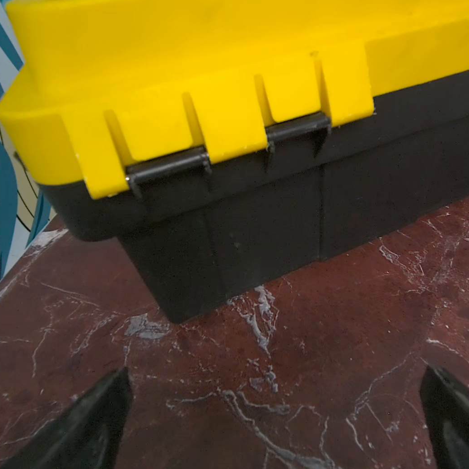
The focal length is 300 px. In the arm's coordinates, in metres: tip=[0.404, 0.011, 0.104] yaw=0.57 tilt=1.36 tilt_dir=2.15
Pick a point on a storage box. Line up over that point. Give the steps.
Storage box: at (247, 107)
Going straight down, the gripper lands at: (280, 467)
Error right in the picture ~ -0.009 m
Error up in the picture ~ 0.072 m
Picture right, in the arm's axes = (cos(yaw), sin(yaw)) = (cos(0.57), sin(0.57)) = (0.842, 0.540)
Picture up, in the arm's axes = (-sin(yaw), cos(yaw)) = (-0.540, 0.842)
Move = error right * picture right + error up * picture up = -0.009 * (0.842, 0.540) + 0.072 * (-0.540, 0.842) = (-0.046, 0.056) m
New position = tip + move = (0.404, 0.011) + (-0.046, 0.056) = (0.358, 0.067) m
Distance to move = sqrt((-0.046)**2 + 0.056**2) = 0.072 m
Lined up before the move (within 0.02 m)? 0.072 >= 0.02, so no
